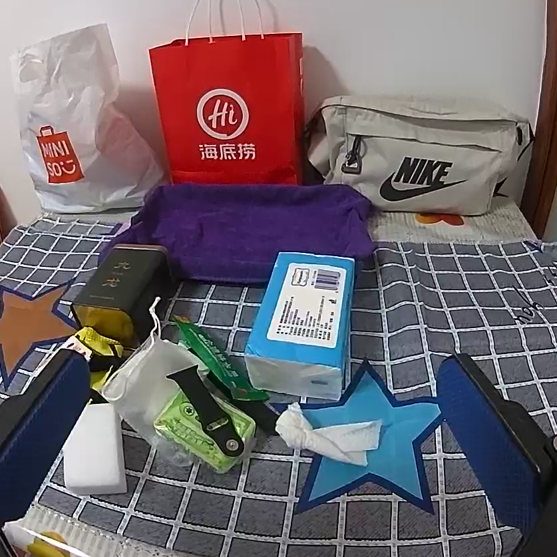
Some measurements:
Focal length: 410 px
Edge to edge, the blue tissue pack at column 297, row 343 spans 90 mm.
The depth of the grey pouch at column 412, row 154 is 602 mm.
From the white tissue at column 346, row 442 to the grey pouch at column 412, row 154 it is 447 mm.
